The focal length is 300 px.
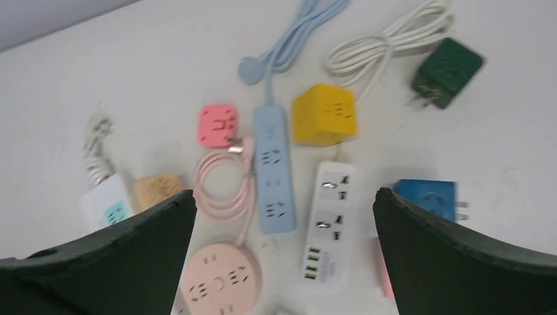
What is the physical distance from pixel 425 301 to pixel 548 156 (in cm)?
38.9

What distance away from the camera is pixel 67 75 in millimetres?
574

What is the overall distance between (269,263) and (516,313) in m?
0.374

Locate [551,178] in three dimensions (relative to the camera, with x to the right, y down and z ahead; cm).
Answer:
(32.9, 2.5, 34.9)

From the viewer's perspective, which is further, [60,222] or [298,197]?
[60,222]

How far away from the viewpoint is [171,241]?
12.0 cm

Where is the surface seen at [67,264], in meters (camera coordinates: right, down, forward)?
(-0.045, 0.023, 0.065)

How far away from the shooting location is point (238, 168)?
1.482ft

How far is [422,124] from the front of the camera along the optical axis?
15.77 inches

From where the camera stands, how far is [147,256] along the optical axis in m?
0.099

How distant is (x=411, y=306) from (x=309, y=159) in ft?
1.075

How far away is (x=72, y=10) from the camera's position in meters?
0.597

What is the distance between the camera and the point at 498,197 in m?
0.359

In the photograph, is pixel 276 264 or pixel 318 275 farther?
pixel 276 264

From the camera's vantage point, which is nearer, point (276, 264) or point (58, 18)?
point (276, 264)

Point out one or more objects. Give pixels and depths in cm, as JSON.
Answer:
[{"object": "green cube", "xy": [449, 72], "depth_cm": 35.1}, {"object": "yellow cube", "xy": [324, 115], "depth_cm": 35.6}]

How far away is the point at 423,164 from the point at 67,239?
0.557 meters

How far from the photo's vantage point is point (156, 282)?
4.14 inches
